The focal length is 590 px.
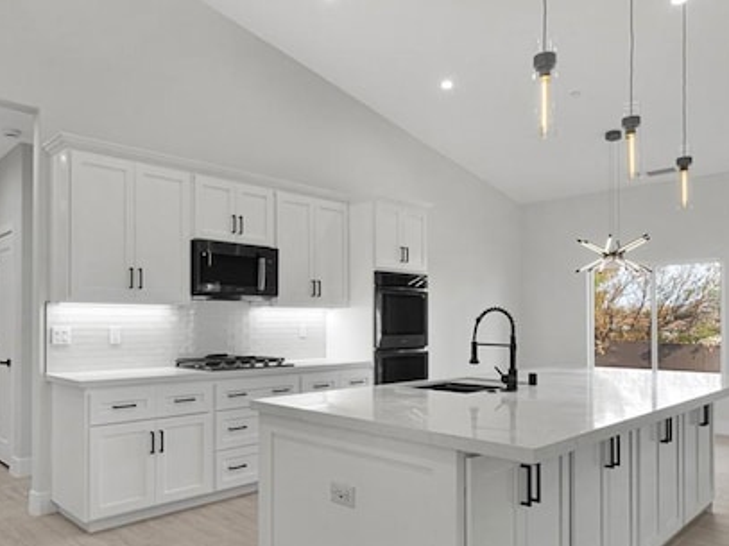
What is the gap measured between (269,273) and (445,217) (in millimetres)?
3080

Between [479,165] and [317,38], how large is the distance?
2.93 metres

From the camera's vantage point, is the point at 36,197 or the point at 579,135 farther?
the point at 579,135

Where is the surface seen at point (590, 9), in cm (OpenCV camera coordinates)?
(157, -184, 446)

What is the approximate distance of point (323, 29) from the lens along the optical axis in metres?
5.04

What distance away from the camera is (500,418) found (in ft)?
6.80

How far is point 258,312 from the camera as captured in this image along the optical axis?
16.5 feet

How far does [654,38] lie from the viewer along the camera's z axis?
4.71 meters

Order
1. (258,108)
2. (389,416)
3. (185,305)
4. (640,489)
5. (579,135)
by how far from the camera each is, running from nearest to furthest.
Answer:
(389,416) → (640,489) → (185,305) → (258,108) → (579,135)

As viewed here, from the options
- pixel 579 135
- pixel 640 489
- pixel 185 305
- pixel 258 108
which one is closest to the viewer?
pixel 640 489

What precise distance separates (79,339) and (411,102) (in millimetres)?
3907

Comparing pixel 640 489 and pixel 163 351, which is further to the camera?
pixel 163 351

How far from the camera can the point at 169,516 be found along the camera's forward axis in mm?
3604

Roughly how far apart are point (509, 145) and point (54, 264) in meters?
4.96

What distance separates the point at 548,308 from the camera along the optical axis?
8.13 metres

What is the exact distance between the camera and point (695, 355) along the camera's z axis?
7.05 meters

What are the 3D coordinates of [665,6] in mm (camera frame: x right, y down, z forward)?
(2012, -1792, 4340)

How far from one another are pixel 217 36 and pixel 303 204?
5.12ft

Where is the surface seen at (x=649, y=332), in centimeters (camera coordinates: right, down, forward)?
(338, 73, 741)

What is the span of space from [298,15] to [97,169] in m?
2.17

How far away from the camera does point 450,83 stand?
5.63m

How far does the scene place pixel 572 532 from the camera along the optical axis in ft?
7.60

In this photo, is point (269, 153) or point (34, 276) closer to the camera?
point (34, 276)
